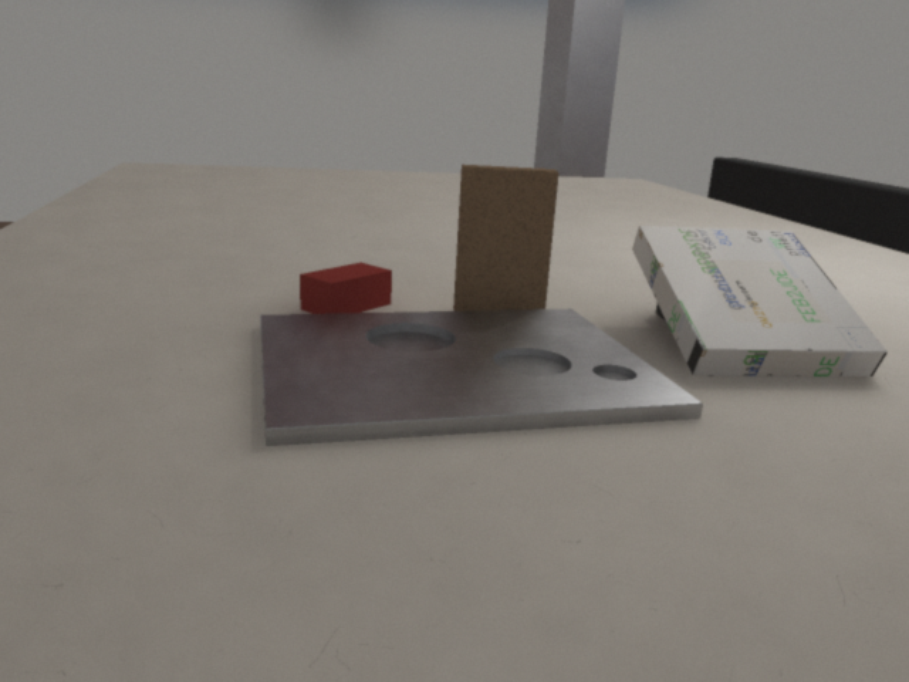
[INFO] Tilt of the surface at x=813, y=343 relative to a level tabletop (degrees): 23
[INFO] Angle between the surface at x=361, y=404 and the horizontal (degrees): 0
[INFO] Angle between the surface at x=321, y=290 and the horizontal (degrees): 90
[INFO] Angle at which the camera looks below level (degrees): 19
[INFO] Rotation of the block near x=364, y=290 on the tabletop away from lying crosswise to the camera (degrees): 51
